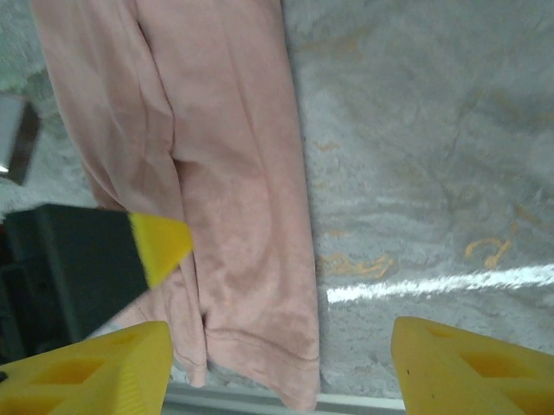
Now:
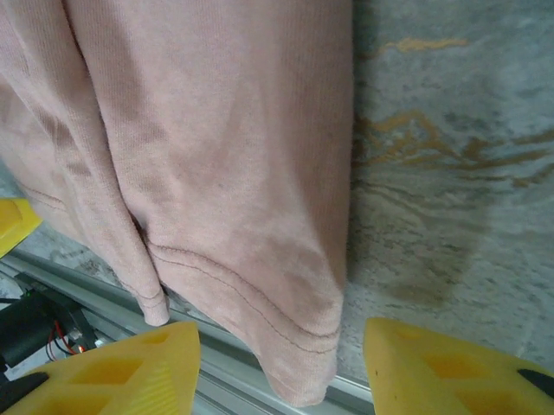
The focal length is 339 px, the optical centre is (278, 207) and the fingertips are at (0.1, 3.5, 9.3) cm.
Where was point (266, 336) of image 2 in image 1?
[281, 371]
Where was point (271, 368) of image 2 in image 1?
[285, 389]
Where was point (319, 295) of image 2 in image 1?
[308, 337]
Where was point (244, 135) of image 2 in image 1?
[269, 265]
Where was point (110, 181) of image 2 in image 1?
[195, 291]
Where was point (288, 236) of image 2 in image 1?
[291, 310]
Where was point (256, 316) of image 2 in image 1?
[275, 359]
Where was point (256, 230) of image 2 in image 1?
[274, 310]
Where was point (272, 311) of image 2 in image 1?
[284, 353]
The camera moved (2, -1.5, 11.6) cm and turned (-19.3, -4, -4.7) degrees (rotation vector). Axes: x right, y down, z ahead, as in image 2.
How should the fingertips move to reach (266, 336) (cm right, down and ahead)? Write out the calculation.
Match in image 1: (281, 371)
Lens distortion: small
With the camera's turn undone = (281, 371) rotated by (19.3, 4, 4.7) degrees = (296, 247)
Disparity in y = 247 - 336 = -89 px
Pixels from centre = 247 - 207 = 40 px
Depth = (focal length · move down - pixels from centre · move ahead) / disparity = (339 · (-1.5) - 40 · 11.6) / (-89) = (-508.5 - 464) / (-89) = -972.5 / (-89) = 10.9 cm
Right of the camera = (x - centre x) · depth / focal length = (266 - 278) · 10.9 / 339 = -0.4 cm
Down from the camera = (y - centre y) · depth / focal length = (336 - 207) · 10.9 / 339 = 4.1 cm
From the fingertips = (right, down, depth) - fingertips = (-0.4, 4.1, 10.9) - (0.1, 3.5, 9.3) = (-0.5, 0.6, 1.6) cm
Would closing now pinch that exact spot? maybe
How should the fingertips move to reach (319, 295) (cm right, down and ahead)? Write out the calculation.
Match in image 1: (308, 337)
Lens distortion: small
With the camera's turn undone = (308, 337) rotated by (19.3, 4, 4.7) degrees = (324, 220)
Disparity in y = 220 - 295 = -75 px
Pixels from centre = 220 - 207 = 13 px
Depth = (focal length · move down - pixels from centre · move ahead) / disparity = (339 · (-1.5) - 13 · 11.6) / (-75) = (-508.5 - 150.8) / (-75) = -659.3 / (-75) = 8.8 cm
Right of the camera = (x - centre x) · depth / focal length = (319 - 278) · 8.8 / 339 = 1.1 cm
Down from the camera = (y - centre y) · depth / focal length = (295 - 207) · 8.8 / 339 = 2.3 cm
From the fingertips = (right, down, depth) - fingertips = (1.1, 2.3, 8.8) - (0.1, 3.5, 9.3) = (1.0, -1.2, -0.5) cm
Would closing now pinch that exact spot? maybe
